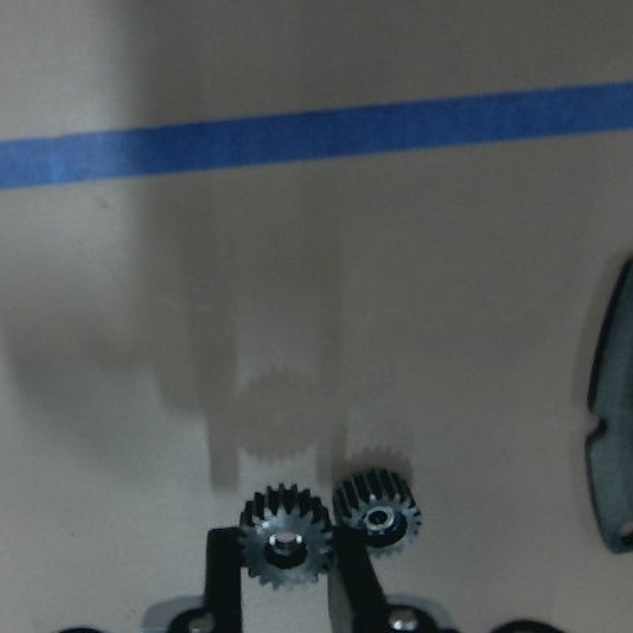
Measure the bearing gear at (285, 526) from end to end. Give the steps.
Physical size ≈ 2.2 cm
Edges: (285, 487), (285, 585)
Apparent size = 585 − 487 = 98 px
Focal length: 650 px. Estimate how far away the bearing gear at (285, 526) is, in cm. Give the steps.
Distance from the camera = focal length × physical size / apparent size = 650 × 2.2 / 98 = 14.6 cm
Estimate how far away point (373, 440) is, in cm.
16.9
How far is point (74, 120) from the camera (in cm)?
13.4
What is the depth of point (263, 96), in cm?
13.4
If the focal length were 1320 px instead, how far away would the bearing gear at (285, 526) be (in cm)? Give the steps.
Distance from the camera = focal length × physical size / apparent size = 1320 × 2.2 / 98 = 29.6 cm
